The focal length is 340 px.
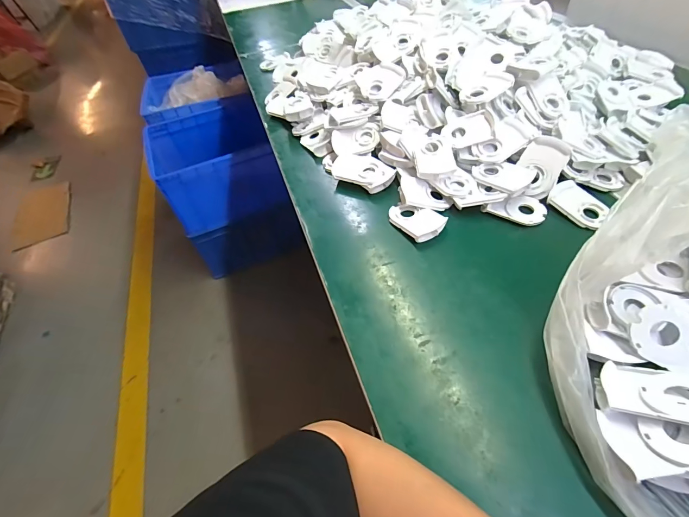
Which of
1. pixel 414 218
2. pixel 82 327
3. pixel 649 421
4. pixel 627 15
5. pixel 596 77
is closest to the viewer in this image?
pixel 649 421

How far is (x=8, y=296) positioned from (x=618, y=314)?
2.228 metres

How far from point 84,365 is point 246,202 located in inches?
38.84

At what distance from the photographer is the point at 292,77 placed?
80.5 centimetres

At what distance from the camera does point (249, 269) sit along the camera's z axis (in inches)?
61.46

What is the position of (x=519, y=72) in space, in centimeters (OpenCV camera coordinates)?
(28.7, -30.6, 55.7)

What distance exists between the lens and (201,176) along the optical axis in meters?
1.250

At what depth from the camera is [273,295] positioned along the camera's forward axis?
1.571 meters

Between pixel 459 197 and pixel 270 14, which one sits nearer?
pixel 459 197

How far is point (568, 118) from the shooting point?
55.1 centimetres

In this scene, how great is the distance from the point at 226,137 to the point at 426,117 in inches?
49.98

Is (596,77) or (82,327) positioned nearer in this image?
(596,77)

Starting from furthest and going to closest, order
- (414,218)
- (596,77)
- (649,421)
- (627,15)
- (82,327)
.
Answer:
(82,327)
(627,15)
(596,77)
(414,218)
(649,421)

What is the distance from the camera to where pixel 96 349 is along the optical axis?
4.955ft

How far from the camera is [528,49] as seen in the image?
619 millimetres

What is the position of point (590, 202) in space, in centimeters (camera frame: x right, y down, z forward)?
(35.0, -7.9, 48.3)

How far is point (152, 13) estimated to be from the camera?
1994mm

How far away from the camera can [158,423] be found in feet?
3.932

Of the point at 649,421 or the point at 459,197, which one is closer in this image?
the point at 649,421

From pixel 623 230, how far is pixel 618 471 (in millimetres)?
215

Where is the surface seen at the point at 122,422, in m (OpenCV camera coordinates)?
(-0.787, 0.579, 1.199)

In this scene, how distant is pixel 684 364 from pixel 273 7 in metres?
1.878

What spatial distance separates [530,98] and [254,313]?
4.410 ft
